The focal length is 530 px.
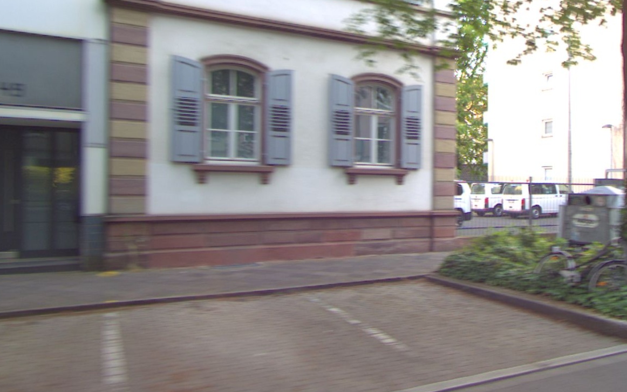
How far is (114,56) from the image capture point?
9526mm

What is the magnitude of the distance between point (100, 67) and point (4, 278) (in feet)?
11.5

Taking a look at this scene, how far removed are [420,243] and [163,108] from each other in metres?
5.95

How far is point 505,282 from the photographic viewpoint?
7530 mm

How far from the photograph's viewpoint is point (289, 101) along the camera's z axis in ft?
35.2

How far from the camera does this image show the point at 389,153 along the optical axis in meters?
11.7

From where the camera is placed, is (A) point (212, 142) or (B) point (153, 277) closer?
(B) point (153, 277)

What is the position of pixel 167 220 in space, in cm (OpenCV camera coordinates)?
(-252, 41, 990)

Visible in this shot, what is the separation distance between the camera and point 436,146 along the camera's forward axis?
39.0ft

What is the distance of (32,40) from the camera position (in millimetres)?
9233

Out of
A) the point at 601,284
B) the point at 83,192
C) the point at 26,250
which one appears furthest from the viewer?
the point at 26,250

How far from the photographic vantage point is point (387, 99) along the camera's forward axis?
1168 centimetres

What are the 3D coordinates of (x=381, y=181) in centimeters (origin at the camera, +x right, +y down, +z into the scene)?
(150, -30, 1148)

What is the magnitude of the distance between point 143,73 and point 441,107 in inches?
245

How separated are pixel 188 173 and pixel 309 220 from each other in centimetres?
249

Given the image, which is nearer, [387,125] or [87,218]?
[87,218]

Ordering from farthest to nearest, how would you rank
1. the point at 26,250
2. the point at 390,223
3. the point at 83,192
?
the point at 390,223, the point at 26,250, the point at 83,192

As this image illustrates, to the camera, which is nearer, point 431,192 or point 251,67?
point 251,67

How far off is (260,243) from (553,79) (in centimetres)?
2614

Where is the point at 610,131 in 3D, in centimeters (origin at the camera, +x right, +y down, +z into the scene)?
(1587, -332, 2645)

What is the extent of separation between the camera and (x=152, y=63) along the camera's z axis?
32.1ft

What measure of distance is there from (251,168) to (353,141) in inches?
107

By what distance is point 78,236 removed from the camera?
9.48 meters
